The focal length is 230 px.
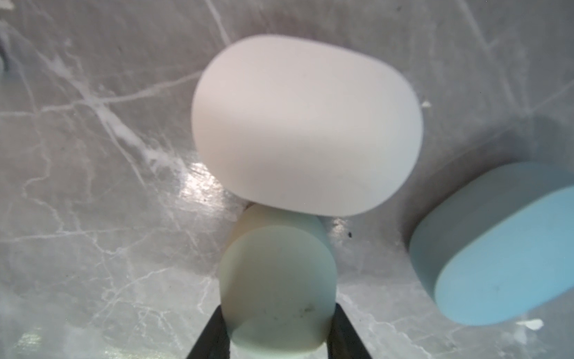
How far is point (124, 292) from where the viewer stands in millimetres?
110

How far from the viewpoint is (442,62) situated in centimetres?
7.7

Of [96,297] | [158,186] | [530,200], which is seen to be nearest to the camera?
[530,200]

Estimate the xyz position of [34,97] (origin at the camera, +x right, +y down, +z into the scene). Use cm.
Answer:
(-8.7, -2.6, 7.8)

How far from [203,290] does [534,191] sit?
5.05 inches

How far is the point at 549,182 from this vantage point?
0.231 feet

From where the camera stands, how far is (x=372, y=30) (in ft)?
0.239

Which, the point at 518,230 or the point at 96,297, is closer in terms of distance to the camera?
the point at 518,230

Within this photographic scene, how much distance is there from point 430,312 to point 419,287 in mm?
17

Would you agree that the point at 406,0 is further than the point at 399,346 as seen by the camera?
No

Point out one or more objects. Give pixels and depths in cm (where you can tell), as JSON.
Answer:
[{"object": "blue case", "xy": [517, 247], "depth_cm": 7.4}, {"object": "white case", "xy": [307, 124]}, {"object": "mint green charging case", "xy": [276, 268], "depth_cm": 7.4}]

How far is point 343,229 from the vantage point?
99 mm

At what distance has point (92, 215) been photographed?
0.310 feet

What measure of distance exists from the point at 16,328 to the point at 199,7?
0.176 meters

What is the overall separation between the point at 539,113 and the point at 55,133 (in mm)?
171

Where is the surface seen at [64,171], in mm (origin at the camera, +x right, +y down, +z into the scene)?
(-86, -3, 87)

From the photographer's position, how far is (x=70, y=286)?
0.108 m

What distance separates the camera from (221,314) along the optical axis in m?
0.084
